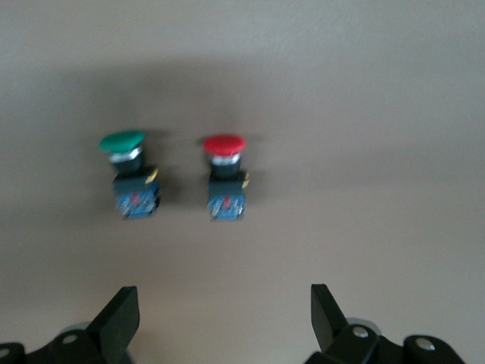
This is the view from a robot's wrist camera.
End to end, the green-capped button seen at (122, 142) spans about 0.03 m.
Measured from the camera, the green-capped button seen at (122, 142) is 0.26 m away.
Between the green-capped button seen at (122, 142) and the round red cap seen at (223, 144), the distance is 0.09 m.
